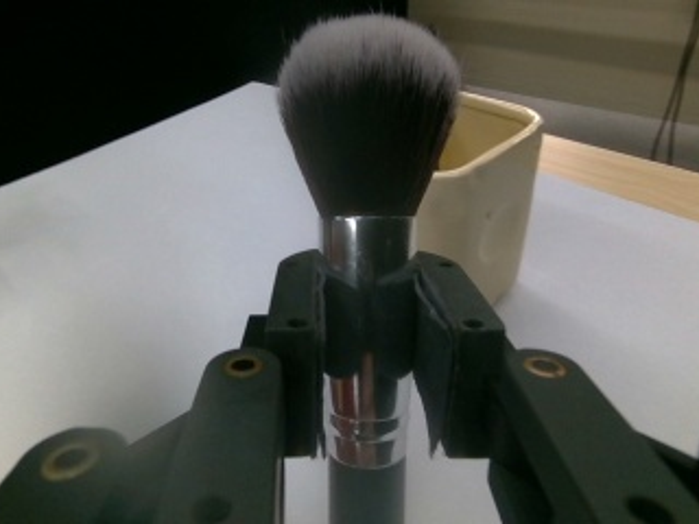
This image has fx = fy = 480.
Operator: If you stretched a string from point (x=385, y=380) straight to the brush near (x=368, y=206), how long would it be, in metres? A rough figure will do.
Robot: Roughly 0.03m.
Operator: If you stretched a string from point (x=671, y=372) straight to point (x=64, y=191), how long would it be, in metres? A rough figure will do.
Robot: Roughly 0.51m.
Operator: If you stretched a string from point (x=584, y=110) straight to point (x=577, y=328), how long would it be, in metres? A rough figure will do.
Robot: Roughly 1.36m.
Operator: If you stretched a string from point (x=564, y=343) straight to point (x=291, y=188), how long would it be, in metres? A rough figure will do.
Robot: Roughly 0.25m.
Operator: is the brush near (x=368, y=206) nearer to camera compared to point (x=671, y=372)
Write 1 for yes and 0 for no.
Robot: 1
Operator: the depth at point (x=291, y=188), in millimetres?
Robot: The camera is 414mm from point (x=291, y=188).
